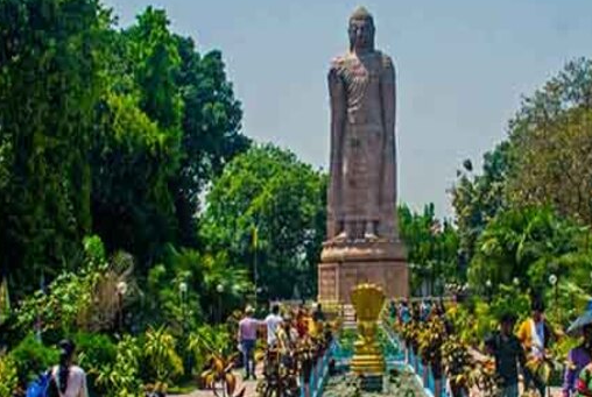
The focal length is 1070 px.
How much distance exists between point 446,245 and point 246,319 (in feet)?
125

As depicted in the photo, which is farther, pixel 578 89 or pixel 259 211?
pixel 259 211

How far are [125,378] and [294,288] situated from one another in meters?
42.4

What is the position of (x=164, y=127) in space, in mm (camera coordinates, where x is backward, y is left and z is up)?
(-39177, 4719, 2568)

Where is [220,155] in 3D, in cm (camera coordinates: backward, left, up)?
(-5965, 413, 238)

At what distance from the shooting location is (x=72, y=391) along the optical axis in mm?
10094

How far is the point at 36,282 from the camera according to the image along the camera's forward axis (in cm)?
2437

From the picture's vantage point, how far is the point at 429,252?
2361 inches

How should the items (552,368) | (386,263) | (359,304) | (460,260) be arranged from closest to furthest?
1. (552,368)
2. (359,304)
3. (386,263)
4. (460,260)

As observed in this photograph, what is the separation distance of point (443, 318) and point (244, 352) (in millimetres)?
4553

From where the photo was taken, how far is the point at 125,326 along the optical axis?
2352 centimetres

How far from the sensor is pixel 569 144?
36391 mm

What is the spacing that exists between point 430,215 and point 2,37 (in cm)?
5322

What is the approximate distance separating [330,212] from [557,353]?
20.3m

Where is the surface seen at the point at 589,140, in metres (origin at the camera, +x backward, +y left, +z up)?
(-36.22, -10.08, 2.01)

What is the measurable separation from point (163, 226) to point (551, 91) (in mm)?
15248

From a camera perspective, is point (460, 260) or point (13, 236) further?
point (460, 260)

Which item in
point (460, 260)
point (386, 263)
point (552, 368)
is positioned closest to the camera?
point (552, 368)

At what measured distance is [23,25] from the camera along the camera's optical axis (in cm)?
2193

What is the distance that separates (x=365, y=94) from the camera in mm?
36373

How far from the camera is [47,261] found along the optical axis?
954 inches

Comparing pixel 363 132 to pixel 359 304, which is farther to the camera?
pixel 363 132

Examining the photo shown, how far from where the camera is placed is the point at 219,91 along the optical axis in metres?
60.8
